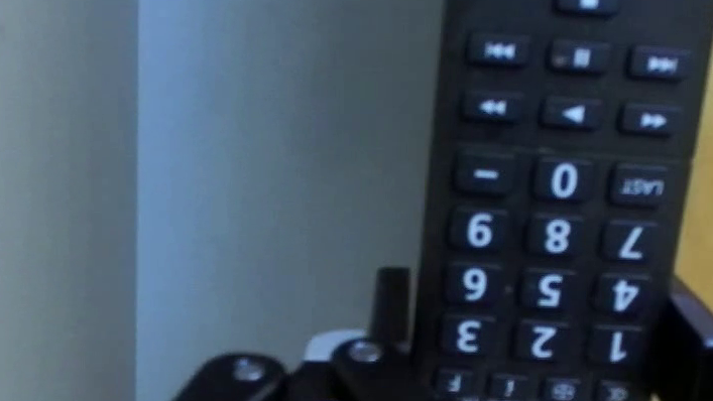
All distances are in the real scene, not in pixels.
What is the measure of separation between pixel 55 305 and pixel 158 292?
0.098 meters

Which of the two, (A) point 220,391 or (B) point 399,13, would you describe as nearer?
(A) point 220,391

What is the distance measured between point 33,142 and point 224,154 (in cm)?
12.4

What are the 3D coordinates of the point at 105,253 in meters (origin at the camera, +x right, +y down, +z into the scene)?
(-0.129, 0.028, 0.384)

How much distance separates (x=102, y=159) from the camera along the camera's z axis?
37.2cm

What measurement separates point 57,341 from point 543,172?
0.275 m

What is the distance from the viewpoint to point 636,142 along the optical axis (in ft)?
0.448

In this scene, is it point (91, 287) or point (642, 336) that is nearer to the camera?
point (642, 336)

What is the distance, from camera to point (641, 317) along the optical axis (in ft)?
0.467

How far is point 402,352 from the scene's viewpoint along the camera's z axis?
129 mm

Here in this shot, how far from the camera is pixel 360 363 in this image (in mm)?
120

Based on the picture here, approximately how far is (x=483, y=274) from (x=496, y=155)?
2.3 cm

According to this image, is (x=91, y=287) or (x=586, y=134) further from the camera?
(x=91, y=287)

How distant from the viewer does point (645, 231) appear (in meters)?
0.138

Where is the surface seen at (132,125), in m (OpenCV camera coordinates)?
(-0.120, -0.040, 0.406)

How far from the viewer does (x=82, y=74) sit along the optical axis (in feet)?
1.126

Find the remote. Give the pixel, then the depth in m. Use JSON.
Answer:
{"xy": [569, 145], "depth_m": 0.137}

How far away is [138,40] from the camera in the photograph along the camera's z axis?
40.4 centimetres
